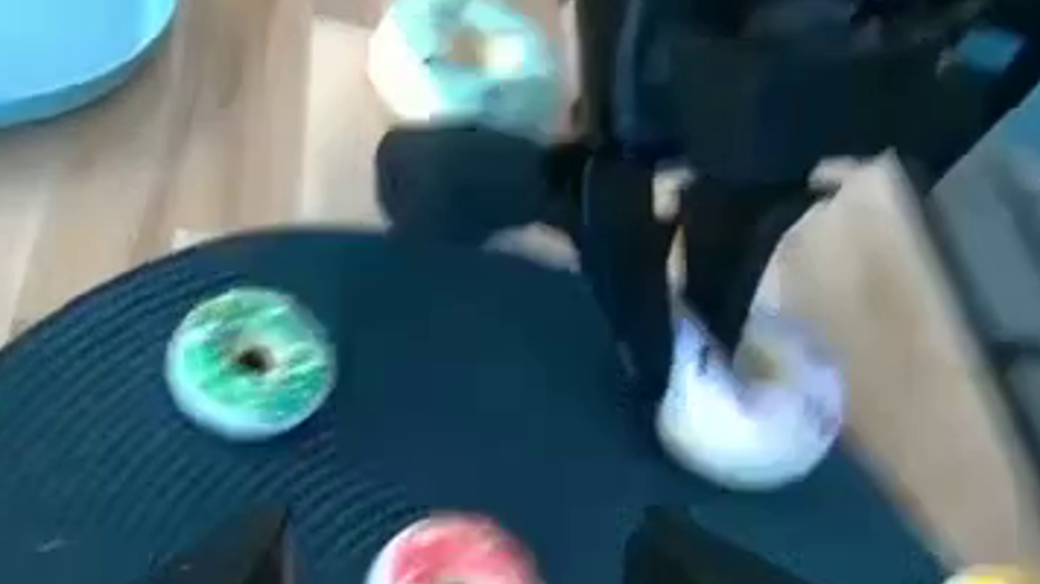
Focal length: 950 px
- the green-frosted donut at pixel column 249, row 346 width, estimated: 5.2 centimeters
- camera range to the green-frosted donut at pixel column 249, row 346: 30.3 centimeters
